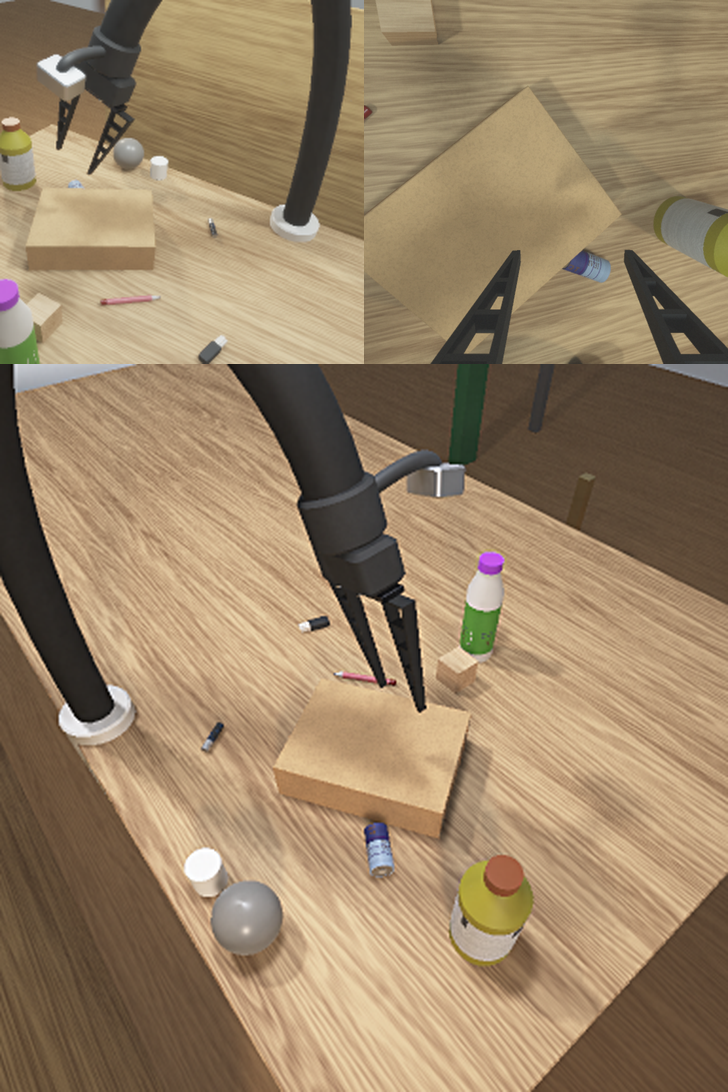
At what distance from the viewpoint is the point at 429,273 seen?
0.820ft

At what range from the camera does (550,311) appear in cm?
34.6

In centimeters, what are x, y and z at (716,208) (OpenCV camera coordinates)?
(17.4, 2.7, 30.7)

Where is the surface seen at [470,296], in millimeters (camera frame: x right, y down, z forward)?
(-65, 98, 262)

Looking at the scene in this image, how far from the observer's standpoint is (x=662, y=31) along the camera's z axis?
33.0 centimetres

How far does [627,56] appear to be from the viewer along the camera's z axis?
0.323 m

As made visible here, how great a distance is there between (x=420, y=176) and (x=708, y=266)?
277 mm

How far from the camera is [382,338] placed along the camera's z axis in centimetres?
30.0

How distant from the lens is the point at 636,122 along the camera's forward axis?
0.338 metres

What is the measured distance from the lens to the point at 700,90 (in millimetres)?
355

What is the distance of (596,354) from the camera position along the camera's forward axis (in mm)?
373

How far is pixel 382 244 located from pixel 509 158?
118mm

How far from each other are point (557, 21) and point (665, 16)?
4.88 inches

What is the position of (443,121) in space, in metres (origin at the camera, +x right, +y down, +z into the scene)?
(-0.095, -0.056, 0.284)

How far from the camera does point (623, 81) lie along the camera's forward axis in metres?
0.326

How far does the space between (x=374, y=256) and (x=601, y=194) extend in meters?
0.195

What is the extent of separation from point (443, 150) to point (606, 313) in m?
0.267
